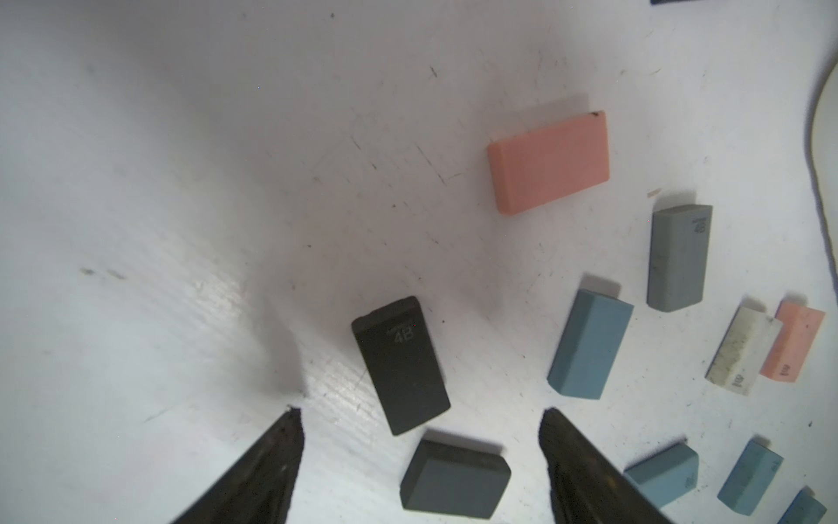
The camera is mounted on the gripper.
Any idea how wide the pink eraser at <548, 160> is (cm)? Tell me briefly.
Edge to edge, the pink eraser at <548, 160> spans 2.5 centimeters.
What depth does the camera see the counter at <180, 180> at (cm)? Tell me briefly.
Along the camera's viewing axis, the counter at <180, 180> is 8.6 centimeters out.
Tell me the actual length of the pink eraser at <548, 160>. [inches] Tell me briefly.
The longest visible dimension of the pink eraser at <548, 160> is 1.8 inches.
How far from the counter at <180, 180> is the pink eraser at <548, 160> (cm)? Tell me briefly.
From the pink eraser at <548, 160> to the counter at <180, 180> it is 11.8 centimeters.
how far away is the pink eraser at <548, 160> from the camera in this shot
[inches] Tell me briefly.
In this image, the depth of the pink eraser at <548, 160> is roughly 4.1 inches.
